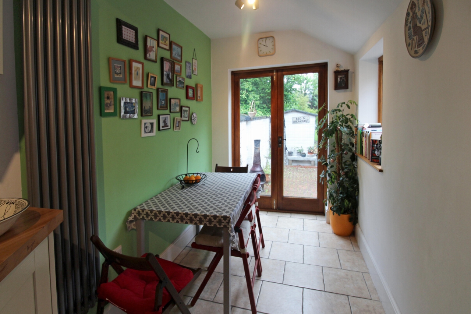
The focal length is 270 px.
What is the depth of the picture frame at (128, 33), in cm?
209.2
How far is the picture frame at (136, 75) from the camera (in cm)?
219.5
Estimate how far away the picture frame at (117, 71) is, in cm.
199.8
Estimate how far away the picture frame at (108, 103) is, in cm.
190.3
